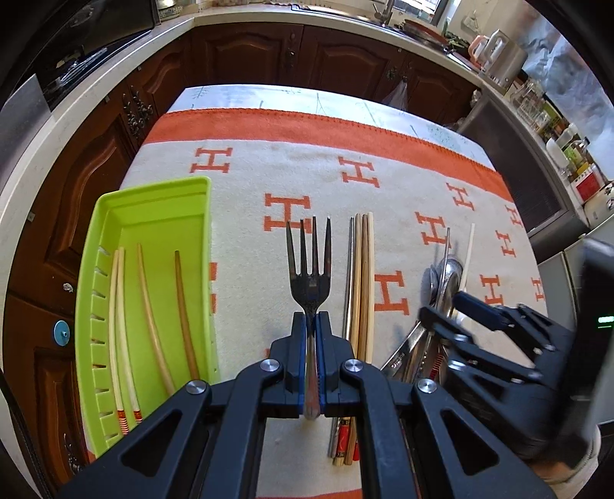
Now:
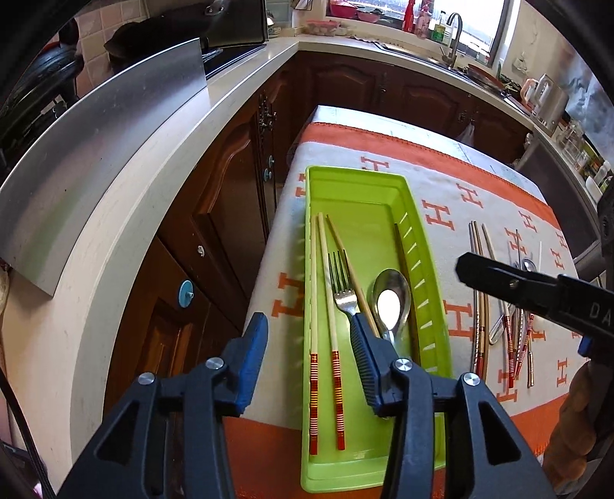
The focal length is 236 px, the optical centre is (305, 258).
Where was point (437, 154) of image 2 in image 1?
[319, 121]
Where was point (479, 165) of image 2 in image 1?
[390, 126]
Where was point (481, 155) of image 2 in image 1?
[400, 114]
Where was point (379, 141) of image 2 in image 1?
[233, 119]
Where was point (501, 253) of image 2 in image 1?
[400, 255]
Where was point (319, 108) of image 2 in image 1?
[184, 92]
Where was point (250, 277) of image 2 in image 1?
hidden
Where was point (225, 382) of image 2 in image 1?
on the gripper
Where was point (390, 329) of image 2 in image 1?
hidden
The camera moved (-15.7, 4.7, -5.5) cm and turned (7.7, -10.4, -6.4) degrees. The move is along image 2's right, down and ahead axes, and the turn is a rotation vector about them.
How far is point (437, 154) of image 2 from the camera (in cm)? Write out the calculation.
In image 1: (319, 121)
Lens distortion: too large to triangulate
Depth by eye ≈ 37.0 cm
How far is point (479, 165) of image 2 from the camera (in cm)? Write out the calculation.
In image 1: (390, 126)
Lens distortion: too large to triangulate
Depth by eye ≈ 38.7 cm
